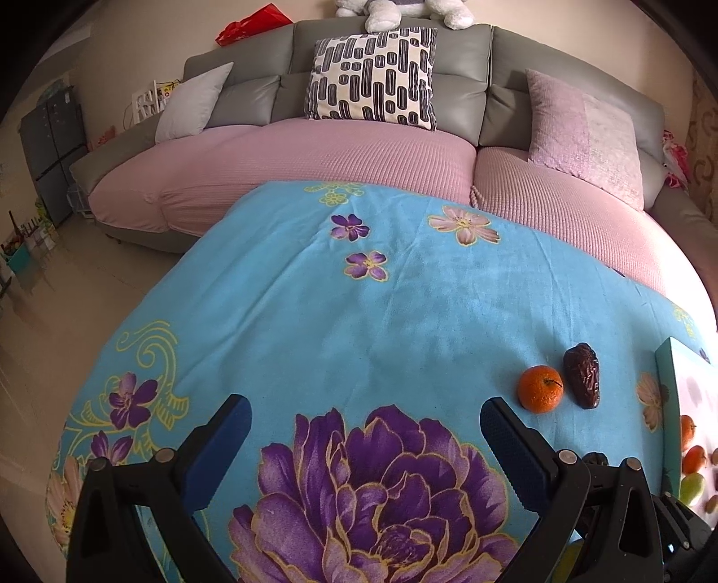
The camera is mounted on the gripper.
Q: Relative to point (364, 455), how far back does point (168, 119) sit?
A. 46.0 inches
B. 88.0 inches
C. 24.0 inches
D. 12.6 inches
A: C.
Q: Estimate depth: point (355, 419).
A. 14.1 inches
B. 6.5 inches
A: B.
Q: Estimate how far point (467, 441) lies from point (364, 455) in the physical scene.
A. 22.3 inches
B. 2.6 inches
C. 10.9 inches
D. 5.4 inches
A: B.
